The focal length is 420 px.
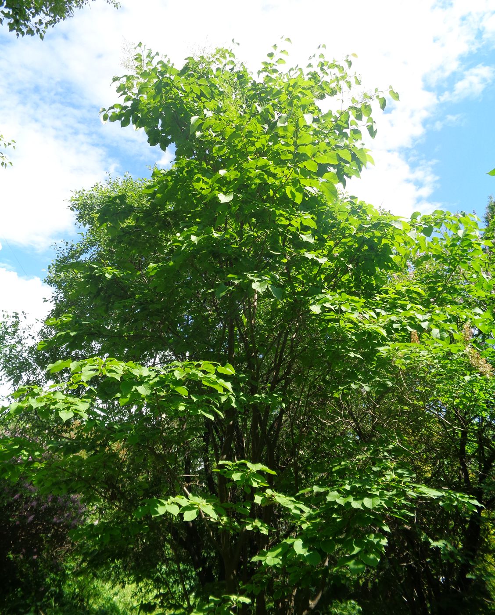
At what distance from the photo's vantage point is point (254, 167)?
3.29m

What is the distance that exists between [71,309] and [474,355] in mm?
3755

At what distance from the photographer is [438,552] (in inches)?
180

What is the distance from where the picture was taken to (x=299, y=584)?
12.8 feet

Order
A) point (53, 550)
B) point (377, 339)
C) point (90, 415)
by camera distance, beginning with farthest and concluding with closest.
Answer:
point (53, 550) > point (377, 339) > point (90, 415)

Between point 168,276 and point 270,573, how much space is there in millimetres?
2846

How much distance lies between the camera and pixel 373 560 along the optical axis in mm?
2244

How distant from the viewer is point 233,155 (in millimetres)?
3564

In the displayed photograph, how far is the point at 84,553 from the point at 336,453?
2.75 meters

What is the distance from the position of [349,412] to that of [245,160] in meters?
2.57

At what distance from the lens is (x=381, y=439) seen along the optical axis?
3953 mm

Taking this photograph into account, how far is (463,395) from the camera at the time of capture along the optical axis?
355 cm

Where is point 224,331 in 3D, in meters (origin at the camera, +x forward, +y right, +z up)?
(4.30, -0.24, -0.25)

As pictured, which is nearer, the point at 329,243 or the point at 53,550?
the point at 329,243

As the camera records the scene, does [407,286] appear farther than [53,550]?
No

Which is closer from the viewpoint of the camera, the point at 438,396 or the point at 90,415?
the point at 90,415

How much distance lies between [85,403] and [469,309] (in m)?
3.30

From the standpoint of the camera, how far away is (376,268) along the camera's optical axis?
154 inches

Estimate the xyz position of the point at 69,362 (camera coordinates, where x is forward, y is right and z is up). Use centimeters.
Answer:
(222, -95, -29)

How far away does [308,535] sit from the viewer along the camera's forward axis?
2551 millimetres

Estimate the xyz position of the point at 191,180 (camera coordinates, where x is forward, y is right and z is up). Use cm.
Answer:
(395, -53, 119)

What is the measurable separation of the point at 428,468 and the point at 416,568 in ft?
3.64

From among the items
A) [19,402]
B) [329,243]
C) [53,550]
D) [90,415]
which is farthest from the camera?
[53,550]
